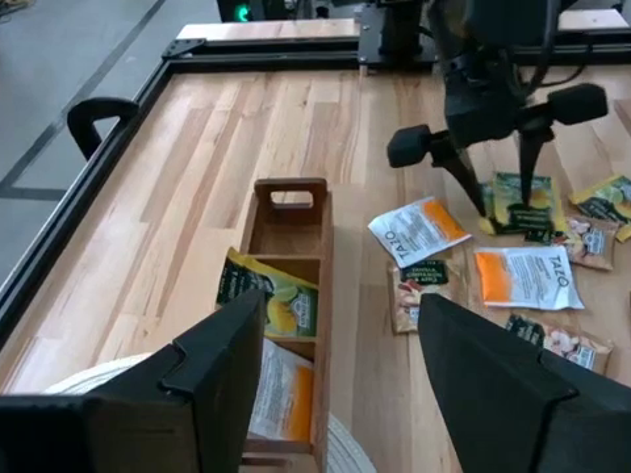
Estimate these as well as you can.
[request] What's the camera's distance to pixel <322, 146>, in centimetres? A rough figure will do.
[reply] Approximately 54 centimetres.
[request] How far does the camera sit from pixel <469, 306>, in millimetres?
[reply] Approximately 370 millimetres.
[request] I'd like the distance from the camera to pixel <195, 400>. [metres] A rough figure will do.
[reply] Approximately 0.06 metres.
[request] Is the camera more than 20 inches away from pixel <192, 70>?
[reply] Yep.
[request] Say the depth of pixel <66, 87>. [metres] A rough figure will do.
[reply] Approximately 2.43 metres.
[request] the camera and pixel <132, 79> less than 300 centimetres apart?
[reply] Yep.
